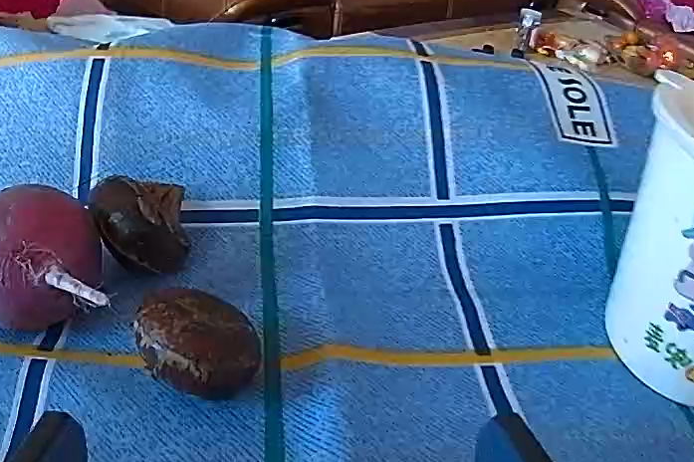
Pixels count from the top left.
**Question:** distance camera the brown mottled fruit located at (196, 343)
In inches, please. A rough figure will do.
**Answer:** 7in

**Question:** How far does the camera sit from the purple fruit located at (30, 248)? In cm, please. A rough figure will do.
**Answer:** 19cm

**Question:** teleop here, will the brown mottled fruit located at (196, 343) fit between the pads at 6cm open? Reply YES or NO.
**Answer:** YES

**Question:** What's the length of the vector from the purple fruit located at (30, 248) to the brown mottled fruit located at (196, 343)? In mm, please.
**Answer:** 65mm

